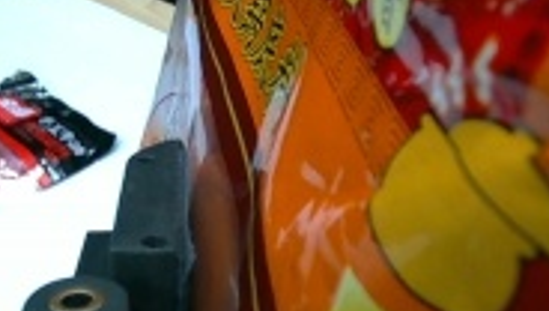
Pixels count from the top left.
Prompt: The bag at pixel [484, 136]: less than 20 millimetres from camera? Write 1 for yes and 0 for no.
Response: 0

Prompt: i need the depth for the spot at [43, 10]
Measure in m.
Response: 0.585 metres

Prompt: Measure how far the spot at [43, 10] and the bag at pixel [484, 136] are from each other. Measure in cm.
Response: 59.9 centimetres

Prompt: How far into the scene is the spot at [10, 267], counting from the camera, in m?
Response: 0.333 metres

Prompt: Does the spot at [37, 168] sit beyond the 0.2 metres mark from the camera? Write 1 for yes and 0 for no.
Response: 1

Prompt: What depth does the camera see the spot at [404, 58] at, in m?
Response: 0.061 metres

